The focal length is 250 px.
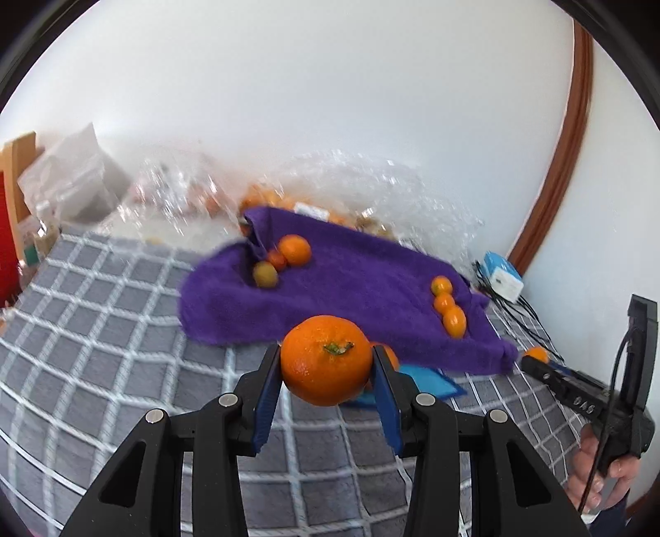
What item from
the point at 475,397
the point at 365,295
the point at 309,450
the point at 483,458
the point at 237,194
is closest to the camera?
the point at 483,458

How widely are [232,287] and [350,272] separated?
0.18 m

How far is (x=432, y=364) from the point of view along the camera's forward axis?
9.46 inches

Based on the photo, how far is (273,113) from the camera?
0.39m

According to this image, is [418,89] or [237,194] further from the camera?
[418,89]

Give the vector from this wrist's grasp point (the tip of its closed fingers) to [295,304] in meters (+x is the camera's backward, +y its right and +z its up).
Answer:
(-0.074, -0.025, 0.020)

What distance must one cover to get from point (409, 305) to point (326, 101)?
1.281 ft

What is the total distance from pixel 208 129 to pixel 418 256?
456 mm

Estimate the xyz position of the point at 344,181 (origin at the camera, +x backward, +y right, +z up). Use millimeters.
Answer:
(-437, 34, 191)

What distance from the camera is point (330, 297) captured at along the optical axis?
281 millimetres

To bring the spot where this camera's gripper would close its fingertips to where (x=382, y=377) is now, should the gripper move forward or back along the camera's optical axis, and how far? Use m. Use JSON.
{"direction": "back", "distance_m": 0.043}

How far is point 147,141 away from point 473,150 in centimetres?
71.6

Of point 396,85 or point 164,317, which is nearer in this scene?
point 164,317

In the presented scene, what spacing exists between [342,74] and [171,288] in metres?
0.46

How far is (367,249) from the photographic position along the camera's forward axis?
0.39 m

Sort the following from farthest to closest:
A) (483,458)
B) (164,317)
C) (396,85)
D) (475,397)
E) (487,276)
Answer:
(487,276) > (396,85) > (475,397) > (164,317) > (483,458)

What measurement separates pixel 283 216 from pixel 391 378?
315mm

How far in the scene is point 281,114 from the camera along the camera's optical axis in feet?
1.27

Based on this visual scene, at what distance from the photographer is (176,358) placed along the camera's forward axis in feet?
0.54

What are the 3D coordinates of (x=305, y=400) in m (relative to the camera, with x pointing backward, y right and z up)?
(-0.101, -0.009, -0.049)

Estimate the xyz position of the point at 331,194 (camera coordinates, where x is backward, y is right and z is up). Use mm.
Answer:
(-437, 10, 166)

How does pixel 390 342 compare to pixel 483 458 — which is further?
pixel 390 342

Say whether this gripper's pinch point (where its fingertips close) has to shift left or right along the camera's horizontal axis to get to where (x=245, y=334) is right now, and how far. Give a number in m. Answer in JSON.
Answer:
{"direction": "left", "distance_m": 0.064}

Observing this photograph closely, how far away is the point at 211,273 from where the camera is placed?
196mm

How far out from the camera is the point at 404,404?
72mm

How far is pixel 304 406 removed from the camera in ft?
0.56

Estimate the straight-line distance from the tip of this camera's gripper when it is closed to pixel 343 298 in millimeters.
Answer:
159
